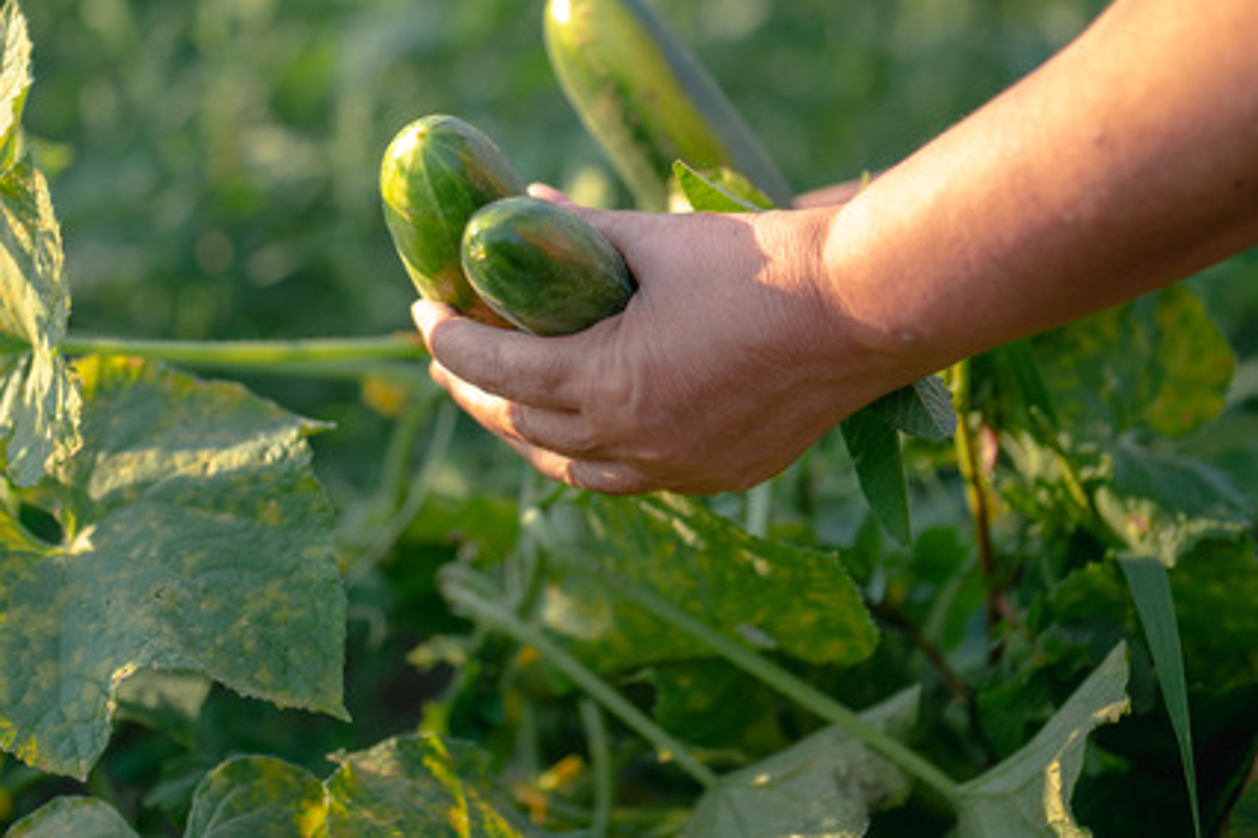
> what is distance of the plant stem near (x=788, y=685) to the camera
0.748m
> What's the range from the camera to the bright green stem near (x=264, y=353)?
0.763m
> Please tell me the depth of the cucumber near (x=646, y=90) as seen from the camera.
0.782m
> Quick one: depth of the point at (x=596, y=599)?
0.778m
> Roughly how far is the bright green stem near (x=264, y=353) from the point at (x=596, y=599) in the actual scene?
0.132m
> Measure how far the plant stem near (x=788, y=685) and the point at (x=347, y=821) are from each other.
0.149m
> Estimate the true distance between the point at (x=1105, y=442) and the cucumber near (x=646, y=90).
0.183m
> How far is the point at (x=347, y=821) from where the picture was taken?
0.696m
